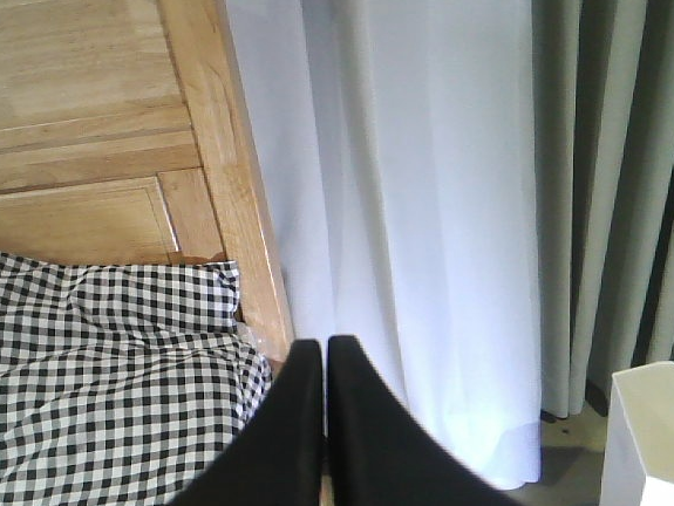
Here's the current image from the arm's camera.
### Not the pixel distance, the real one: how far is the spot at pixel x=361, y=146 from the spot at pixel x=552, y=152? Round it.
Approximately 34 centimetres.

### Not the pixel distance, the real one: how far is the spot at pixel x=669, y=69 from the spot at pixel x=299, y=374? Round it.
Approximately 98 centimetres.

### Not the pixel distance, the real one: how far is the spot at pixel x=147, y=307 from the spot at pixel x=410, y=198? Round it.
Approximately 41 centimetres.

### How far is the spot at pixel x=410, y=198 from me, looking through this camera? Round it.
Approximately 86 centimetres.

### If I'm looking through this camera, how far away is the spot at pixel x=147, y=307? Round it.
Approximately 81 centimetres.

